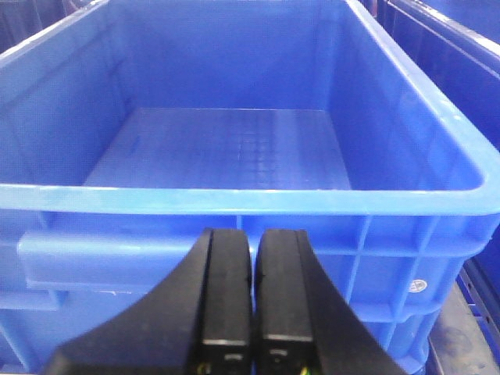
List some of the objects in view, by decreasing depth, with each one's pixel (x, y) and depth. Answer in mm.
blue plastic bin: [130, 129]; 532 mm
blue plastic bin: [455, 43]; 354 mm

